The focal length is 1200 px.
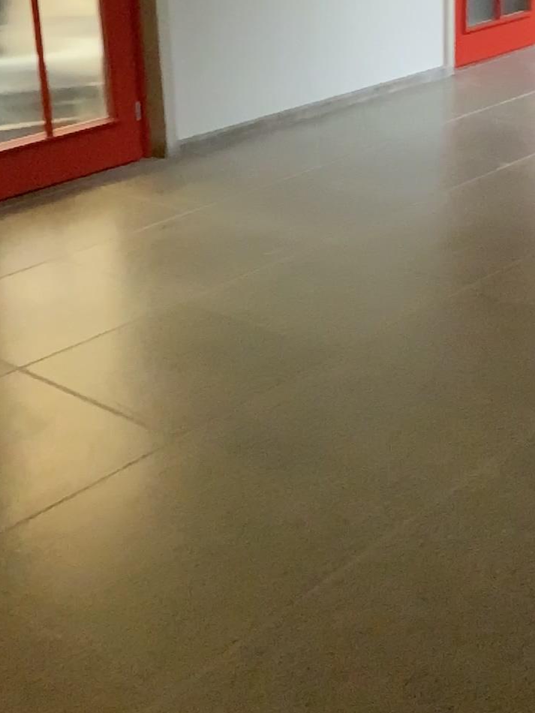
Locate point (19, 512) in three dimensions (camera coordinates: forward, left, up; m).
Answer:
(2.86, 0.58, -0.36)

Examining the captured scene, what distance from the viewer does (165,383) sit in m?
3.46

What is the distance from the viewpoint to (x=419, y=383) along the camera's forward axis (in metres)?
3.40

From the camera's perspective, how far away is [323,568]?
2607mm

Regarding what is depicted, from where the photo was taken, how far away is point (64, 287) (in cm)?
417

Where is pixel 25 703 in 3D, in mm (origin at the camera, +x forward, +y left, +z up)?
(2269, 438, -621)

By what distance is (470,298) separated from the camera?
3.92 m

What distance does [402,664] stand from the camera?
2.32 metres

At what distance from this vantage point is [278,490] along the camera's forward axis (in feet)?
9.55

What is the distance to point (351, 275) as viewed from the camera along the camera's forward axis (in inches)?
163

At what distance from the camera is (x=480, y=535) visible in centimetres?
270

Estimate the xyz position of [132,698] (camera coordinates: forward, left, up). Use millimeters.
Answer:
(2271, 245, -613)
